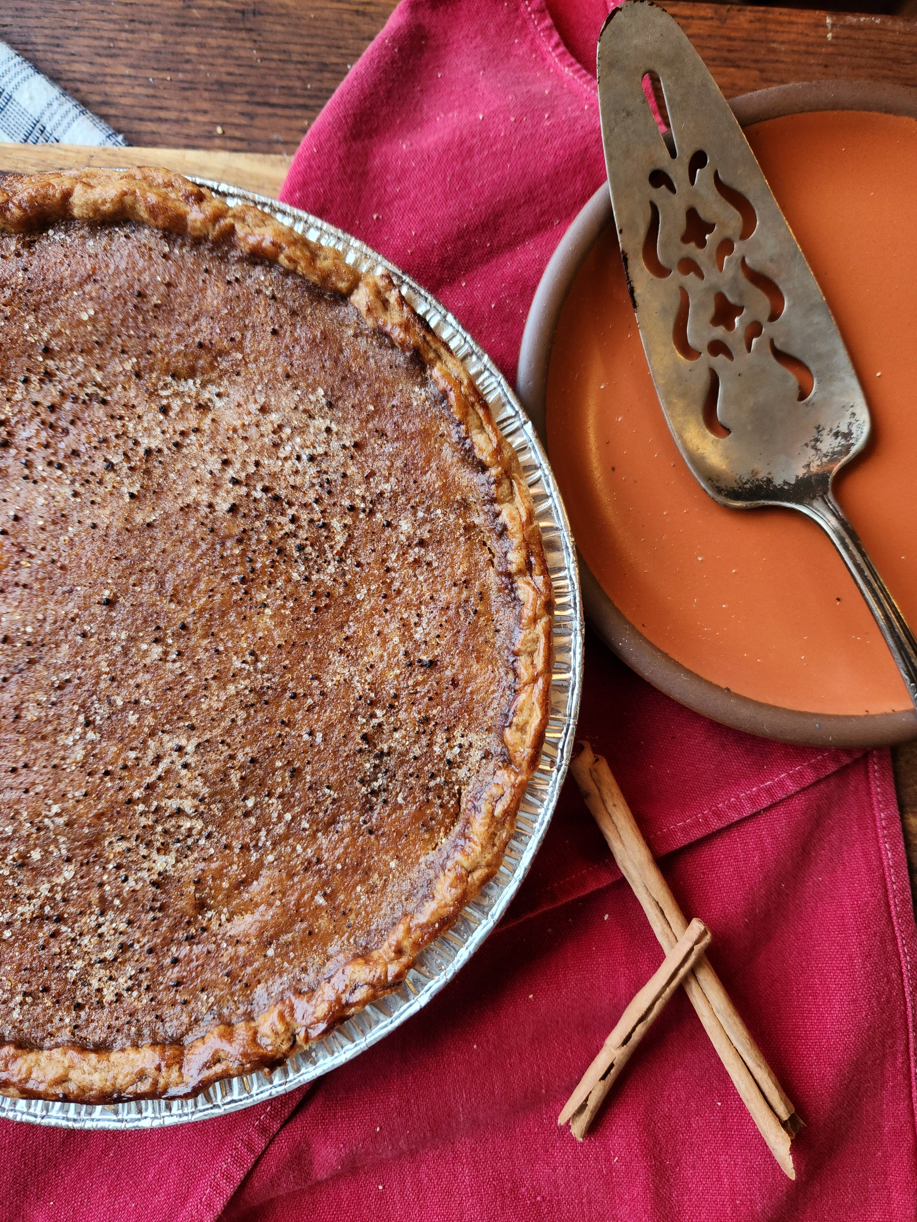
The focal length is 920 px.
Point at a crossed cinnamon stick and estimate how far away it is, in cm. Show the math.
Pixel: (668, 978)
Edge pixels: (583, 743), (789, 1176)
Size in the image = √((789 − 583)² + (1176 − 743)²) = 480 px
Real size ≈ 12.5 cm
Depth = focal length × real size ÷ size in the image = 920 × 12.5 ÷ 480 = 24.0 cm
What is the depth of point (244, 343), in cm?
22.1
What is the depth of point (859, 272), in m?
0.242
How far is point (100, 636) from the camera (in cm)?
21.9
